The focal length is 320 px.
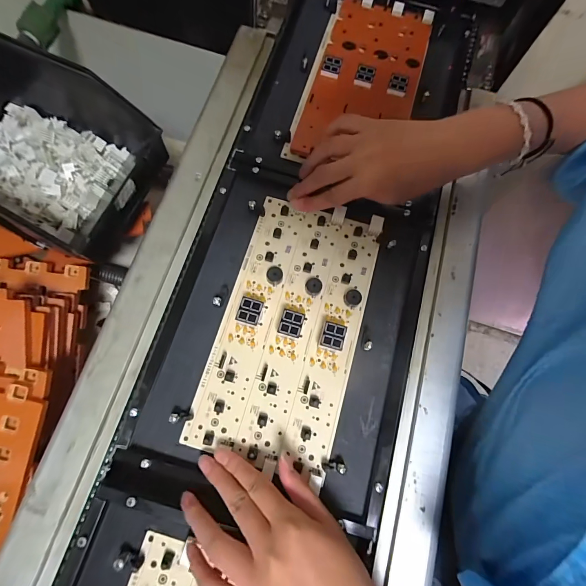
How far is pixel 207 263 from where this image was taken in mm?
343

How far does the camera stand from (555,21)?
0.335 m

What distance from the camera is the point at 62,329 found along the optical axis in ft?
1.036

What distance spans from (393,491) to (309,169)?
0.301 meters

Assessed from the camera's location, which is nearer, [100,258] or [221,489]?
[221,489]

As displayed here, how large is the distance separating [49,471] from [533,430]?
1.262 ft

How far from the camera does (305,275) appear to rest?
32.9 cm

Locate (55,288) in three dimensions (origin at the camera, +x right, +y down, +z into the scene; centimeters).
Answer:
(-25.7, -0.5, 34.5)

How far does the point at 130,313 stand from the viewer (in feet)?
0.975

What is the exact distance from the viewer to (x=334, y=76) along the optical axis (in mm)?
380

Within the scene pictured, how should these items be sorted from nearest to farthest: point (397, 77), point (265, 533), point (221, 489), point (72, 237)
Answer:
point (265, 533) < point (221, 489) < point (72, 237) < point (397, 77)

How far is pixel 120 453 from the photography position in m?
0.269

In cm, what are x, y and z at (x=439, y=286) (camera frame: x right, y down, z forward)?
(14.8, -0.6, 32.3)

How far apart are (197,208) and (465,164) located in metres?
0.262

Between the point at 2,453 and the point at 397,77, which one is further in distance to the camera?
the point at 397,77

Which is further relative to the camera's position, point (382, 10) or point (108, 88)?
point (382, 10)

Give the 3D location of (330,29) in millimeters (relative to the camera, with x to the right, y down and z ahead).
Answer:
(48, -342, 415)

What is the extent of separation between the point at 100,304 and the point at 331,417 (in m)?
0.321

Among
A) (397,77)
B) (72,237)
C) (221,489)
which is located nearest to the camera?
(221,489)

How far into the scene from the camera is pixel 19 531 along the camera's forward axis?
0.818ft

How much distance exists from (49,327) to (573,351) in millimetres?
449

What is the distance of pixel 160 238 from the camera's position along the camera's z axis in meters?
0.318

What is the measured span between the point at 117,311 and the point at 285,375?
0.169 meters
